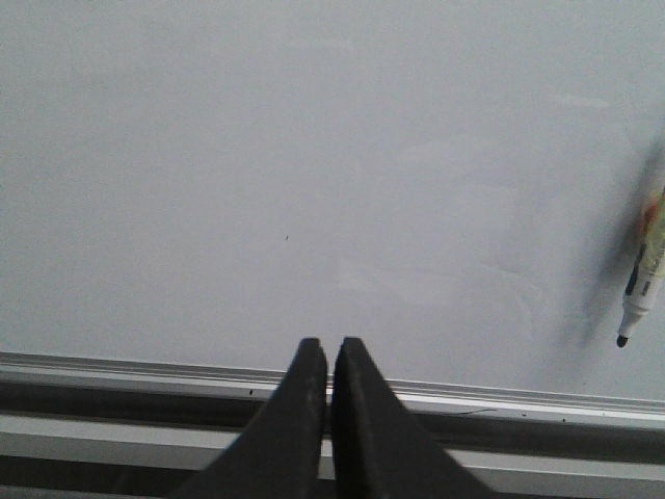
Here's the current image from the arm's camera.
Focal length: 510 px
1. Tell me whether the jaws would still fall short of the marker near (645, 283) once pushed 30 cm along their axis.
No
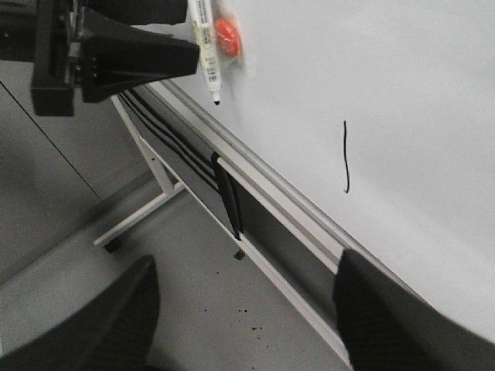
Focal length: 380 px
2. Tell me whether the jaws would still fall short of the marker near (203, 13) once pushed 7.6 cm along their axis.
Yes
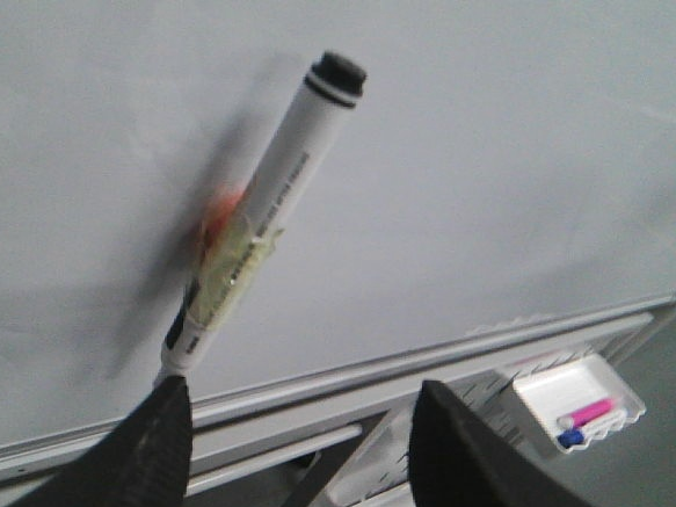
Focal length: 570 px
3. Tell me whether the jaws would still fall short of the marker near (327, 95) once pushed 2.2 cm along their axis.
Yes
